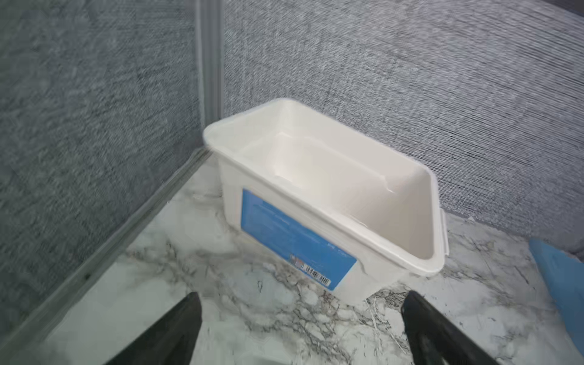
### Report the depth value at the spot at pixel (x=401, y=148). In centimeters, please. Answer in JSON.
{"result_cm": 57.6}

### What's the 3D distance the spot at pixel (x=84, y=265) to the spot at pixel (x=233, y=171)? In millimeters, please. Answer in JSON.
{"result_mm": 289}

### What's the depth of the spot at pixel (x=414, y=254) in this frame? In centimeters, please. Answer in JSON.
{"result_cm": 26.3}

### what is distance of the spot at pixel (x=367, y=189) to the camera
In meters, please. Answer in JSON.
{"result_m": 0.445}

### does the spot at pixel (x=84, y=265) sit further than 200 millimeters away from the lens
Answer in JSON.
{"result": true}

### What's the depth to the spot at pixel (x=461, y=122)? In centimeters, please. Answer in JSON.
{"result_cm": 51.2}

